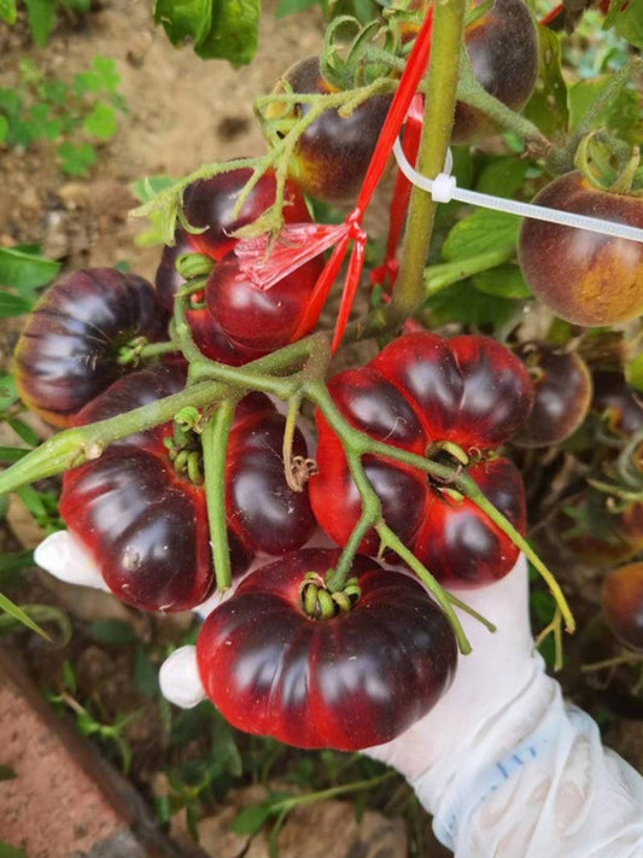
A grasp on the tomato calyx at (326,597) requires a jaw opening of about 2.0 centimeters.
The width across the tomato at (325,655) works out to 8.4 centimeters.
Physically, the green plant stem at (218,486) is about 5.9 centimeters in length.
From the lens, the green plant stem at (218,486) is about 40.7 centimeters away.
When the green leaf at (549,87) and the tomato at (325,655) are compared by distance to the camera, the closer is the tomato.
